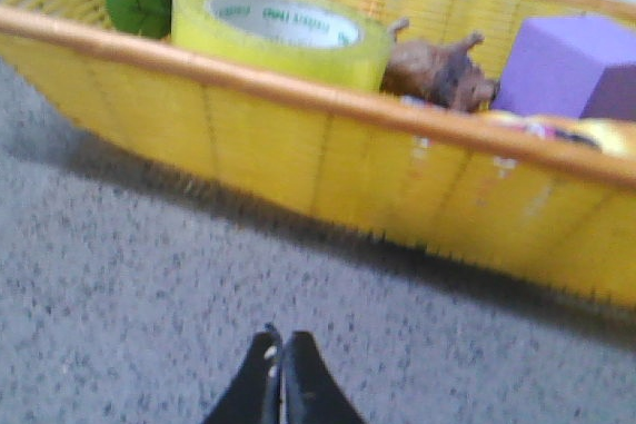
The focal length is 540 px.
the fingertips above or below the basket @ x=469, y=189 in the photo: Below.
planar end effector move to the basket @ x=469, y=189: Right 6.1 cm, up 1.8 cm.
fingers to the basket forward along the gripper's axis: 7.3 cm.
